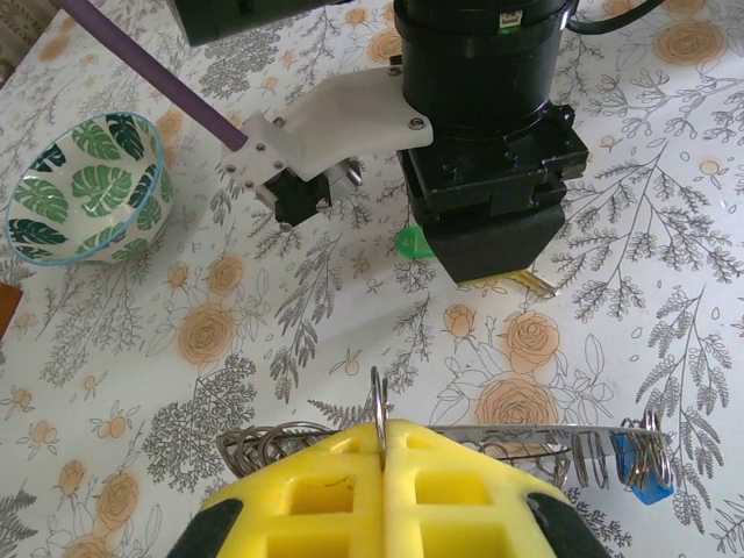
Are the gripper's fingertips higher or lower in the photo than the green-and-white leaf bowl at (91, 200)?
The gripper's fingertips are lower in the photo.
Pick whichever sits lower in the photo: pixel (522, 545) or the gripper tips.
In the photo, pixel (522, 545) appears lower than the gripper tips.
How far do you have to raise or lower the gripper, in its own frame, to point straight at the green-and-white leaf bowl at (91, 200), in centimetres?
You'd move 2.5 centimetres down.
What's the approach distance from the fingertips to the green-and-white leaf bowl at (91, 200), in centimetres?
Approximately 27.1 centimetres.
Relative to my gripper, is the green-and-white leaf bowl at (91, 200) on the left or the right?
Left, no doubt.
